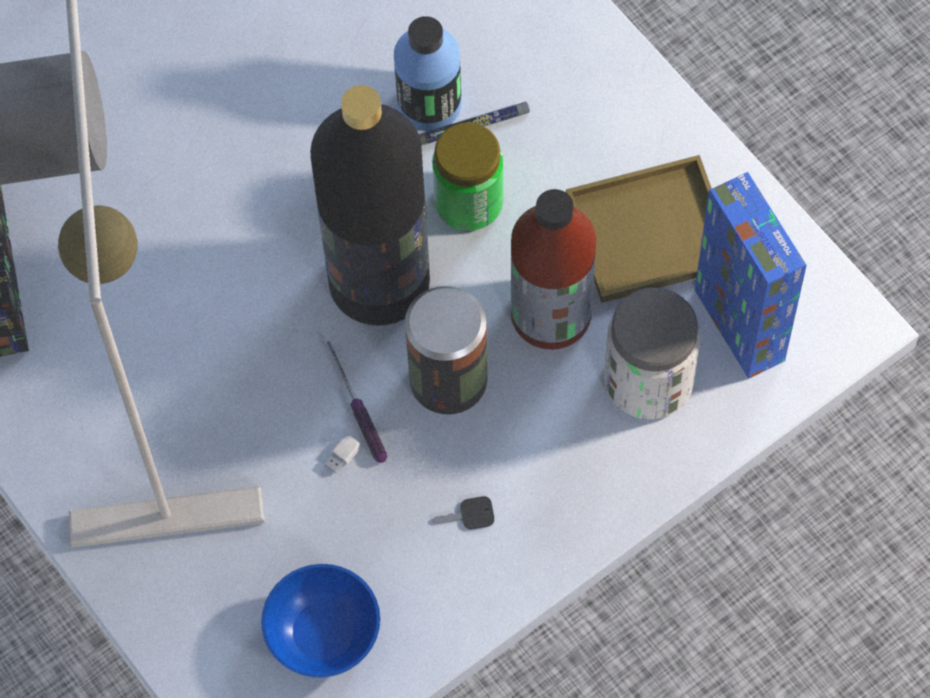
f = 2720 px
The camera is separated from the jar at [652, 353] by two hundred nineteen centimetres.
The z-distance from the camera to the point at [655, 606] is three hundred sixteen centimetres.
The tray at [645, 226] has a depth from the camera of two hundred thirty-six centimetres.
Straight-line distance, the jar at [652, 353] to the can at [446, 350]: seventeen centimetres.
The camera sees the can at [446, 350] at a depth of two hundred nineteen centimetres.
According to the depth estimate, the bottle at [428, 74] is two hundred thirty-two centimetres from the camera.
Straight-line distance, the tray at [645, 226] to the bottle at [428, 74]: twenty-three centimetres.
